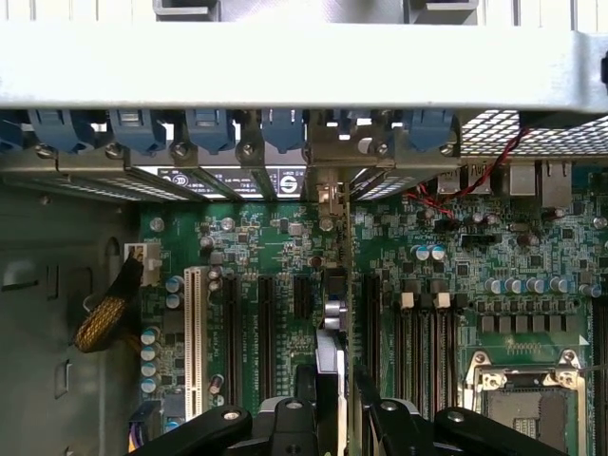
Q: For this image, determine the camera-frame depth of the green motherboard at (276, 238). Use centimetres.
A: 22.4 cm.
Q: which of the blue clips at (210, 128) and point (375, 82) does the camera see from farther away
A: The blue clips at (210, 128).
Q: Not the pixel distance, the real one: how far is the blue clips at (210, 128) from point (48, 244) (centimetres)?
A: 9.8 cm.
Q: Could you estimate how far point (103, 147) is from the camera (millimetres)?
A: 110 mm.
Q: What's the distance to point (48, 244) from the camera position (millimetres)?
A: 150 mm.
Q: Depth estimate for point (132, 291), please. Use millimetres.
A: 163 mm.
